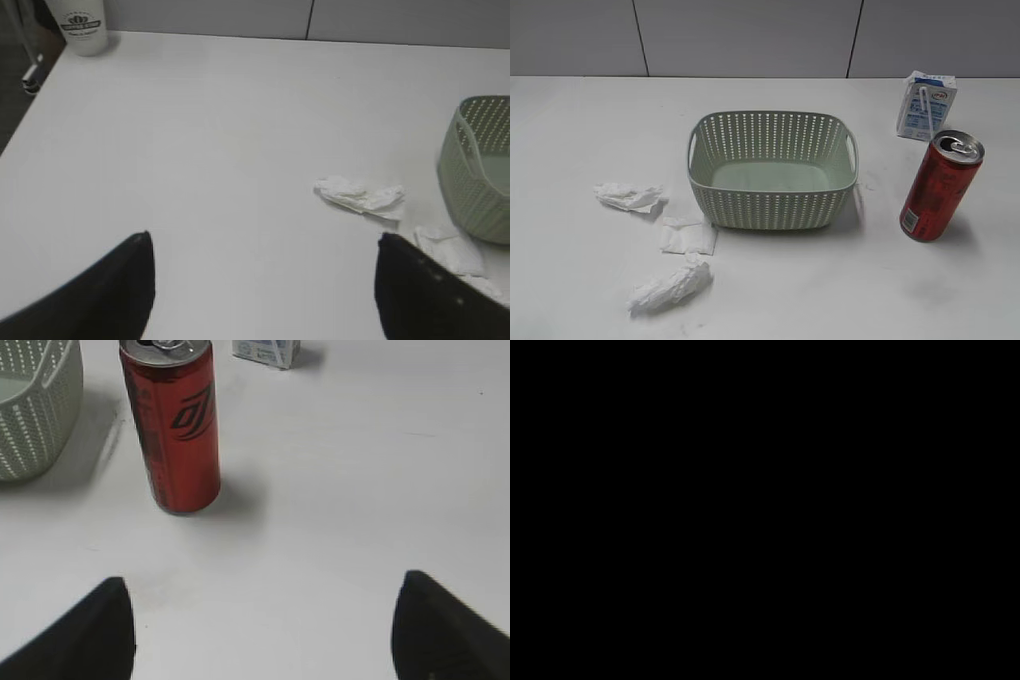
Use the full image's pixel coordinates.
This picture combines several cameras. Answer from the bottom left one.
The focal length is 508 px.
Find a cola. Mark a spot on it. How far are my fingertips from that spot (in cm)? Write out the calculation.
Where the fingertips would meet: pixel (266, 616), depth ≈ 12.1 cm
Cola: pixel (172, 413), depth ≈ 30.5 cm
Forward = object depth − fingertip depth = 30.5 − 12.1 = 18.4 cm
Right of the fingertips ≈ -5.8 cm
Down from the fingertips ≈ -8.3 cm
Total distance = √(forward² + right² + down²) = √(18.4² + (-5.8)² + (-8.3)²) = 21.0 cm
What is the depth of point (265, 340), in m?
0.470
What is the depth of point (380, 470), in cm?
40.4
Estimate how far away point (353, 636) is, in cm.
31.6
